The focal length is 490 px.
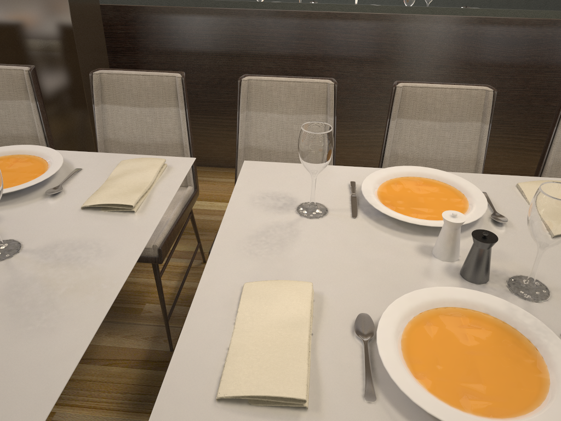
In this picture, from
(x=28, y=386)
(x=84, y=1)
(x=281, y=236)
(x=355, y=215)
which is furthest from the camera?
(x=84, y=1)

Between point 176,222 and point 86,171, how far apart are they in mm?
402

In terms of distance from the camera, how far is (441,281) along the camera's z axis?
3.32 feet

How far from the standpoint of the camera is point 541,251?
37.2 inches

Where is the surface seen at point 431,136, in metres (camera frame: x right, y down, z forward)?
(0.56, -0.20, 1.79)

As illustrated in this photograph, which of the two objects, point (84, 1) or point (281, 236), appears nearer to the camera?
point (281, 236)

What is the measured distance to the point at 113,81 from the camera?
6.01 ft

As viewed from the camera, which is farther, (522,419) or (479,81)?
(479,81)

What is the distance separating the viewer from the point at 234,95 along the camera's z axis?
9.54 ft

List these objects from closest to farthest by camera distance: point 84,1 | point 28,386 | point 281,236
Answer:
point 28,386 → point 281,236 → point 84,1

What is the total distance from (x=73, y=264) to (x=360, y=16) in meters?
2.12

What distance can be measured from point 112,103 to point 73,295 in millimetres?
1082

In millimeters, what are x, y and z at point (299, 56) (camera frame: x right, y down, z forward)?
(111, -762, 2762)

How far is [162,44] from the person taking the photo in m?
2.80

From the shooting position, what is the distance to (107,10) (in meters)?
2.74

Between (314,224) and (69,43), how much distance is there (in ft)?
5.51

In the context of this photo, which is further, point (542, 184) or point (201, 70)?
point (201, 70)

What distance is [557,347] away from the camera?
0.82m

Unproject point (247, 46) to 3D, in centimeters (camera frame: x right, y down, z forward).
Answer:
(-19, -82, 276)

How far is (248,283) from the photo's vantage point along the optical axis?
3.21 feet

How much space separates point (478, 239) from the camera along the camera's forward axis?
3.19ft

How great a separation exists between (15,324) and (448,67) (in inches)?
98.3

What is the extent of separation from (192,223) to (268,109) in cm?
62
